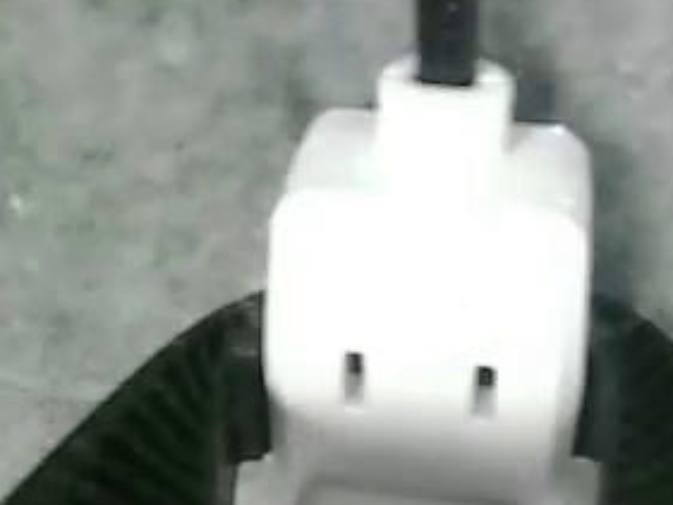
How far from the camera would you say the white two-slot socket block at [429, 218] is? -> ~9.7 centimetres.
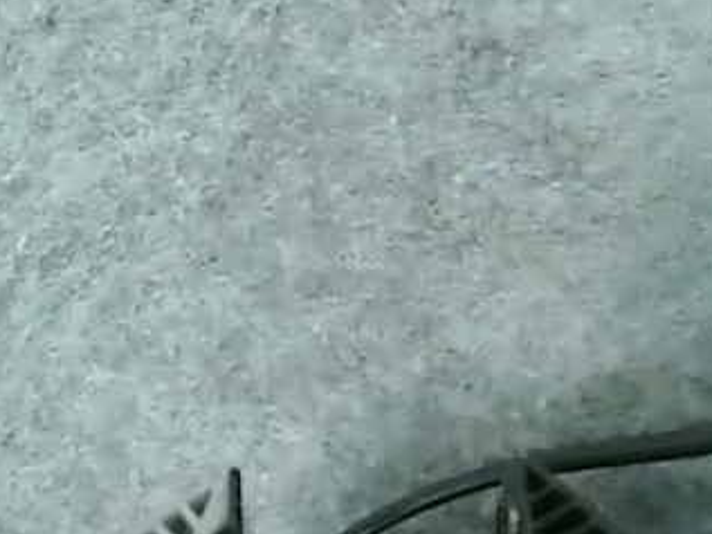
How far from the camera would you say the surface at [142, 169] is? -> ~22.0 centimetres.
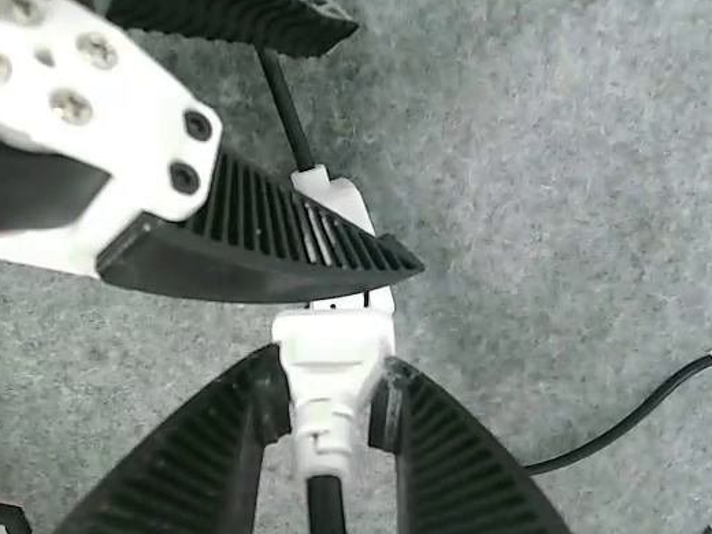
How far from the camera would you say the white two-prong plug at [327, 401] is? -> ~11.7 centimetres.
